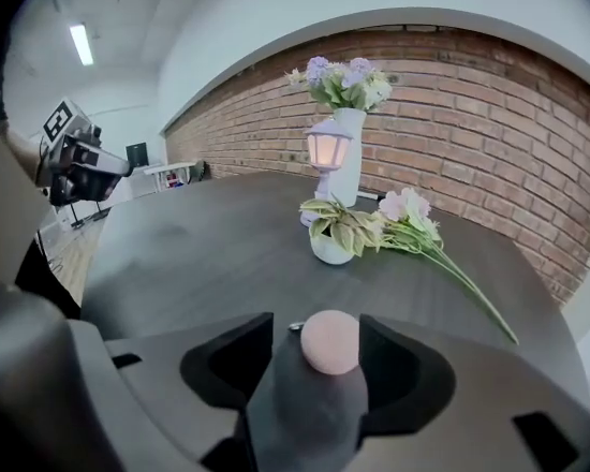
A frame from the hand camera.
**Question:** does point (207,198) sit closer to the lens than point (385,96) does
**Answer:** No

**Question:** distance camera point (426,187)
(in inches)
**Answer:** 17.7

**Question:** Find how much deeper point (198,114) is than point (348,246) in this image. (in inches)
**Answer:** 48.3

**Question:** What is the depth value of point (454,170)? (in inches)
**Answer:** 14.3

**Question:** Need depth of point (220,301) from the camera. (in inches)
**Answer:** 6.0

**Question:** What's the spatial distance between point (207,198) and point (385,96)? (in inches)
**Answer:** 20.7

